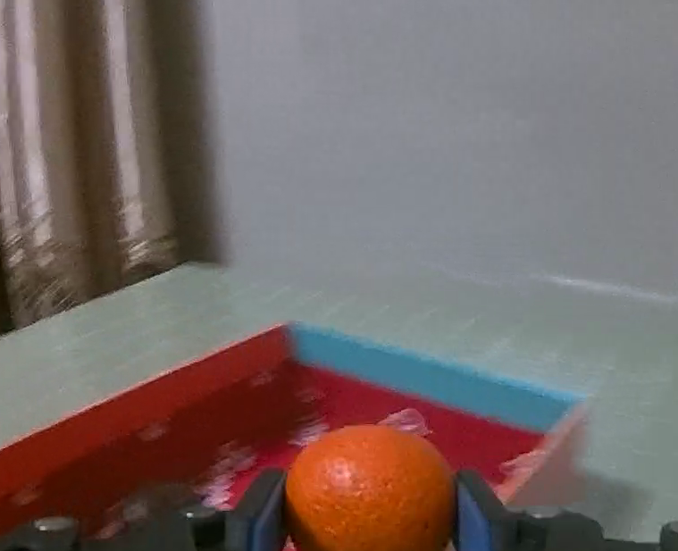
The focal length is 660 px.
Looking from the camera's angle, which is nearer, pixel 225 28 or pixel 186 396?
pixel 186 396

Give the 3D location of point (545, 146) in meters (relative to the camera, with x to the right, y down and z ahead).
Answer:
(0.165, -0.106, 0.514)

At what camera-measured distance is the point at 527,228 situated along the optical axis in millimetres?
541

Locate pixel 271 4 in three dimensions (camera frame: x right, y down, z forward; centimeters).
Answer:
(-7.3, -28.5, 65.9)

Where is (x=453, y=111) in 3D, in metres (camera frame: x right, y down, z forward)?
(0.097, -0.143, 0.560)

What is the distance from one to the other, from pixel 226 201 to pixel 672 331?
51.0 cm

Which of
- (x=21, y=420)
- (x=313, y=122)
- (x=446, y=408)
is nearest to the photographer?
(x=446, y=408)

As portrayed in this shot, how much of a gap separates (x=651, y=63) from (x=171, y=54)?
558 mm

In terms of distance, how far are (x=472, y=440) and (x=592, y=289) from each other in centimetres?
26.5

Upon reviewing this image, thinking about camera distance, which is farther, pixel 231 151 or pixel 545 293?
pixel 231 151

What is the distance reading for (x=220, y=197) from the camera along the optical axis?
777 millimetres

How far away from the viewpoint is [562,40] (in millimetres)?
482

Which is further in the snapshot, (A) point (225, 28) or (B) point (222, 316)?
(A) point (225, 28)

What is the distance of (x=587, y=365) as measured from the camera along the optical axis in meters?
0.425

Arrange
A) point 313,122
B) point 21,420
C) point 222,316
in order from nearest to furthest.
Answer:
point 21,420, point 222,316, point 313,122

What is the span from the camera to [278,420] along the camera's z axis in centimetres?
36.5

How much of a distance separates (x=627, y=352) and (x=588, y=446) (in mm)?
132

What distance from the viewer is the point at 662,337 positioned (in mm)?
458

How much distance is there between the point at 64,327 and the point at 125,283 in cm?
21.5

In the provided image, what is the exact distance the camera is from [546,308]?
534 mm

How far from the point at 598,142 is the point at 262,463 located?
34.7cm

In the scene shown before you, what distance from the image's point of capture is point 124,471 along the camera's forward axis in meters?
0.296

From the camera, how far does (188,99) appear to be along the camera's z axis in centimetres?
77.3
